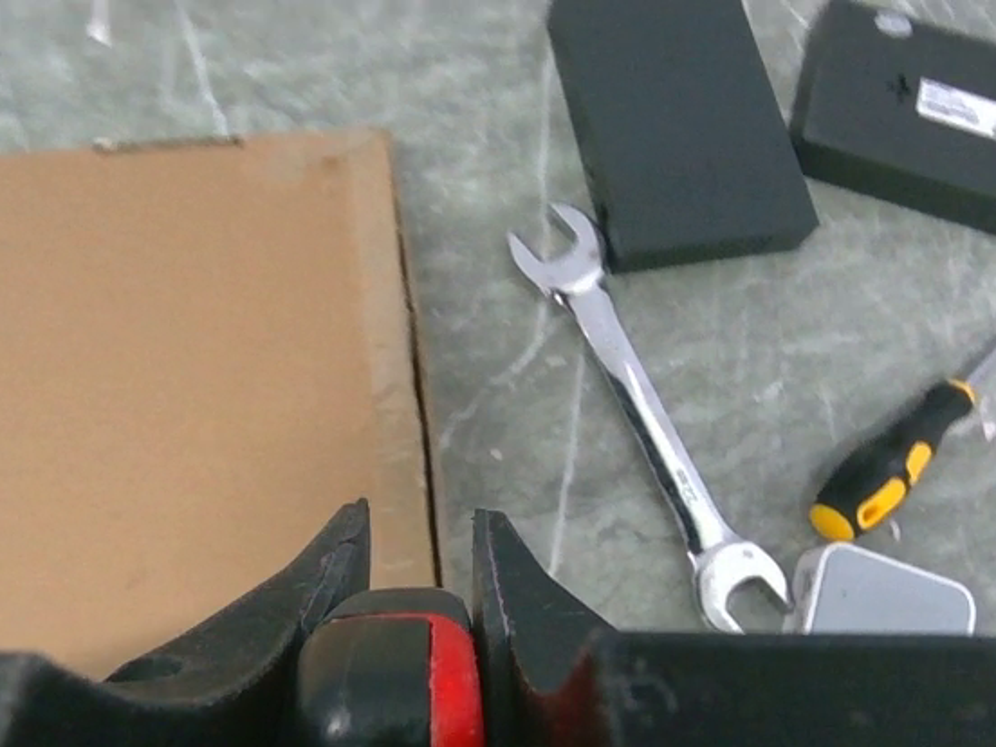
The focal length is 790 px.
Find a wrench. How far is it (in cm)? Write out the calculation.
Location: (728, 560)
Opposite edges: (562, 257), (739, 585)
Size in pixels = sqrt((739 - 562)^2 + (585 - 257)^2) = 373 px
Actual size ≈ 17.4 cm
Distance from the camera = focal length * actual size / size in pixels = 790 * 17.4 / 373 = 36.9 cm
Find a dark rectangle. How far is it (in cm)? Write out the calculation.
Location: (695, 181)
Opposite edges: (580, 148), (776, 98)
Size in pixels = sqrt((776 - 580)^2 + (148 - 98)^2) = 202 px
Actual size ≈ 10.5 cm
Distance from the camera = focal length * actual size / size in pixels = 790 * 10.5 / 202 = 41.1 cm
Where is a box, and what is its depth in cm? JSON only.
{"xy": [175, 370], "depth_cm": 29.7}
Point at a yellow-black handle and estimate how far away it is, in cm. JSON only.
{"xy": [876, 477], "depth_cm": 33.8}
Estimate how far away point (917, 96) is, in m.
0.402
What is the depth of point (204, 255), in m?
0.311
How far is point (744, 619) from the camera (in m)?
0.345
